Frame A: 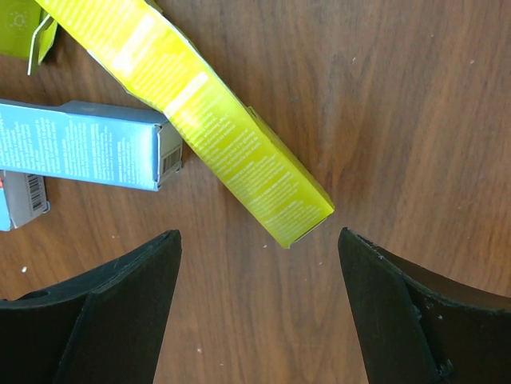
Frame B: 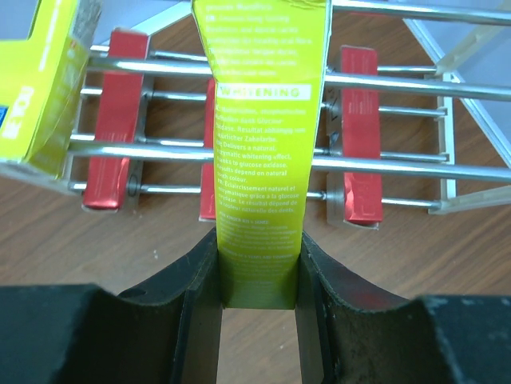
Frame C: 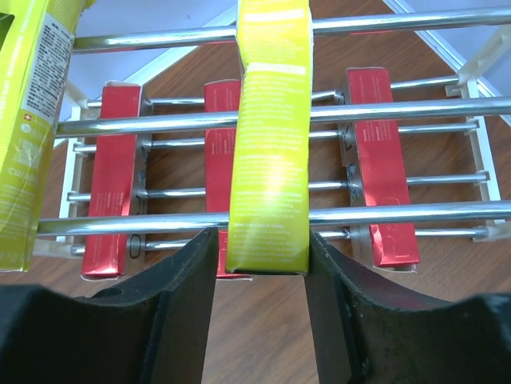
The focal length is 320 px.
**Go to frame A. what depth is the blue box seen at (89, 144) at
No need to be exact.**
Depth: 15 centimeters.

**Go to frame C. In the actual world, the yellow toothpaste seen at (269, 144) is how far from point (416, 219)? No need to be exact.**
The distance is about 9 centimeters.

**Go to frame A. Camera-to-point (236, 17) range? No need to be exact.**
Somewhere near 16 centimeters.

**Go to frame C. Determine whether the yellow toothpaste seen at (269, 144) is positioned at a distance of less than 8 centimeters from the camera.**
no

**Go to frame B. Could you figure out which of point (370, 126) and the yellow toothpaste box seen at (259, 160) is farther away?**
Point (370, 126).

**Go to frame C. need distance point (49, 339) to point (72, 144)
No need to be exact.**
approx 37 centimeters

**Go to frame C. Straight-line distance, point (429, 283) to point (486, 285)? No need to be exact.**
Somewhere around 6 centimeters.

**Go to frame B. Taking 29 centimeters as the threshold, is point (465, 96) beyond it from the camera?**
no

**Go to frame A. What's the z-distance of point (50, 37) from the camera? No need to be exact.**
15 centimeters.

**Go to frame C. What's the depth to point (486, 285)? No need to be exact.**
It's about 33 centimeters away.

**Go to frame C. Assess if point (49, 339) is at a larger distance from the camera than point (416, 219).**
no

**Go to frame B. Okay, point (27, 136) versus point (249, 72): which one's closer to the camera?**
The nearer one is point (249, 72).

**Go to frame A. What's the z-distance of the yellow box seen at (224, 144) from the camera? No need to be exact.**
Roughly 14 centimeters.

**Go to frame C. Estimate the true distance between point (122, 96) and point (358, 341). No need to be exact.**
32 centimeters or so.

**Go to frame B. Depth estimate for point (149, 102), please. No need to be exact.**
Its depth is about 40 centimeters.

